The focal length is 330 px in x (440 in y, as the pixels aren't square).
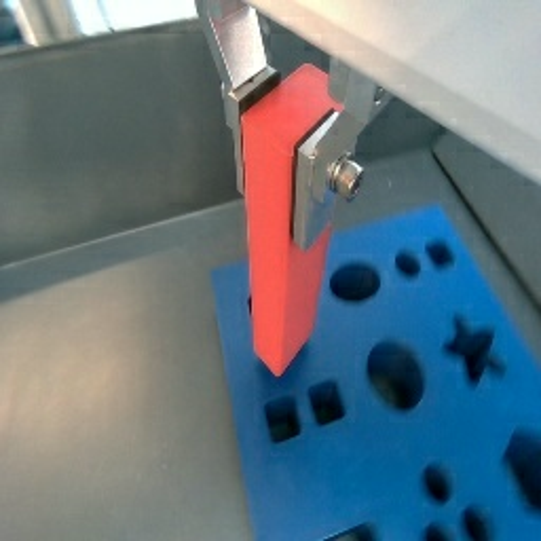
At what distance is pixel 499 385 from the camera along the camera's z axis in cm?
24.2

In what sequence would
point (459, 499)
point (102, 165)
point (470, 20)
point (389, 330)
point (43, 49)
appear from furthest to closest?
point (102, 165) > point (43, 49) > point (389, 330) > point (459, 499) > point (470, 20)

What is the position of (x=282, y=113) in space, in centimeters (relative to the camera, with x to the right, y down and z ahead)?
(0.7, -4.5, 12.4)

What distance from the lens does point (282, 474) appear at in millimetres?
217

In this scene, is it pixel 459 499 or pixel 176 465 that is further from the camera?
pixel 176 465

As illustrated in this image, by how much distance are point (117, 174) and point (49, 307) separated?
0.405 feet

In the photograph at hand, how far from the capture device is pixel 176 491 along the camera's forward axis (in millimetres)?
258

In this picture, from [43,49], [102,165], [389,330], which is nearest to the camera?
[389,330]

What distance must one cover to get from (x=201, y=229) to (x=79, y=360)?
15.9cm

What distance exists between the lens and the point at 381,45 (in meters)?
0.07

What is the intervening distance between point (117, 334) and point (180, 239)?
10.3 cm

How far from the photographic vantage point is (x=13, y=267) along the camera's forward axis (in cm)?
35.8

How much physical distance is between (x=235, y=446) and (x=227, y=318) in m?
0.08

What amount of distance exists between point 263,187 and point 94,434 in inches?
9.53

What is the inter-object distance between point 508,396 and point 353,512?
0.439 feet

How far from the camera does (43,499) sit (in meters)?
0.26

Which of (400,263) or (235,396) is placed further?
(400,263)

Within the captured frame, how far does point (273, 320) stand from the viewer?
18.7cm

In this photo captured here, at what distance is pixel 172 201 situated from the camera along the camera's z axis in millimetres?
378

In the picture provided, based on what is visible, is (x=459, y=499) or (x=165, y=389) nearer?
(x=459, y=499)

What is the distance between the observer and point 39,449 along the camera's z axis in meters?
0.27

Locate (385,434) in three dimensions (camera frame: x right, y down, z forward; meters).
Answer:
(0.084, 0.086, 0.228)

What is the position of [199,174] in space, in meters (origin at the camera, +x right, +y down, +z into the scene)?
(-0.073, -0.081, 0.373)
